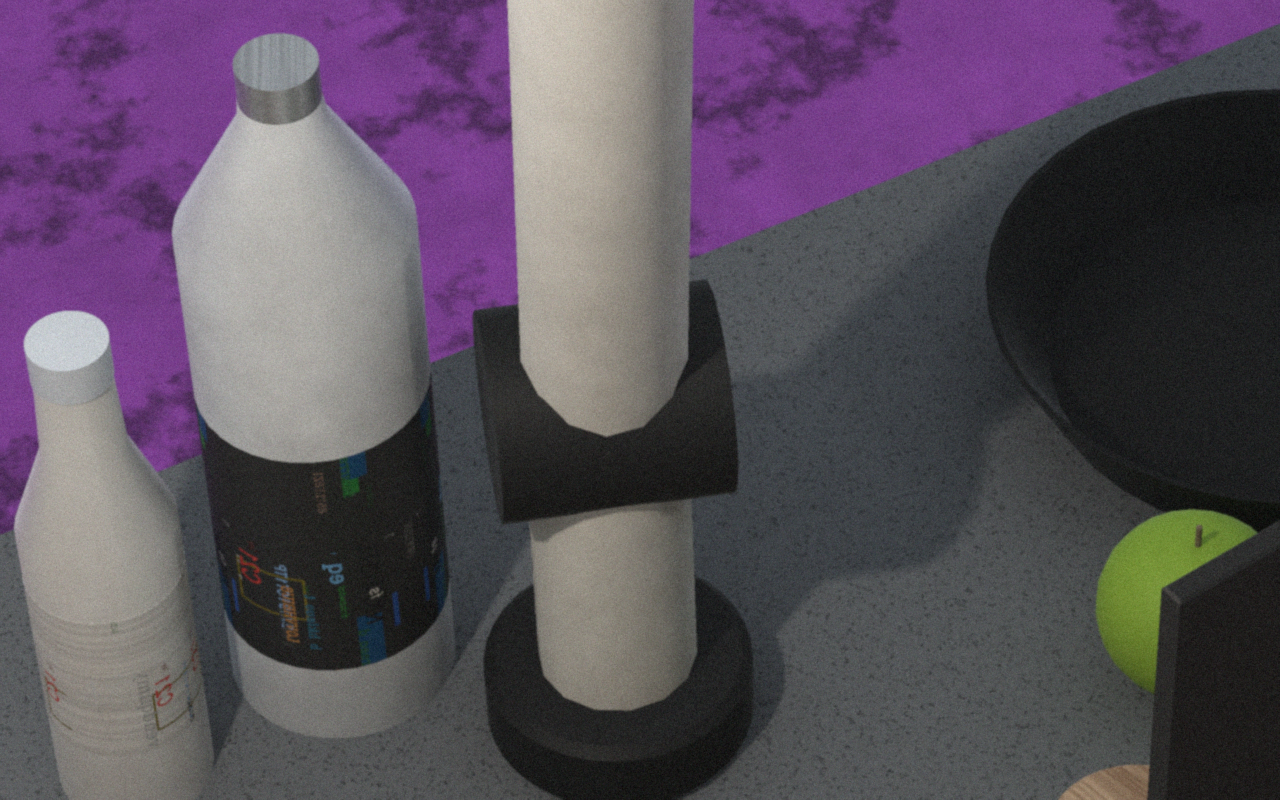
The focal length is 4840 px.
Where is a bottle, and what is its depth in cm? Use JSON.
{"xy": [107, 584], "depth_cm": 174.8}
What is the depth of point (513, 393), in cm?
171.2
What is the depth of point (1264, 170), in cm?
205.3
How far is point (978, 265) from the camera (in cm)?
204.2
